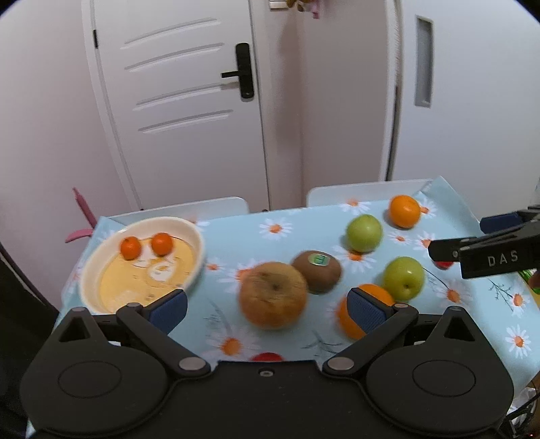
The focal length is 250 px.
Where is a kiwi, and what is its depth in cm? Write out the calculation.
Position in the image: (319, 267)
Endpoints: (306, 251), (332, 288)
Size in pixels = √((332 - 306)² + (288 - 251)²) = 45 px
Actual size ≈ 5.5 cm
Distance = focal length × actual size / size in pixels = 250 × 5.5 / 45 = 30.6 cm
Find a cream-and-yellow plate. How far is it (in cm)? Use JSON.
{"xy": [113, 281], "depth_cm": 32.3}
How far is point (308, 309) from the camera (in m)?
0.280
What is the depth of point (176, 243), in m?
0.380
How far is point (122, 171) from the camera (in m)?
1.196
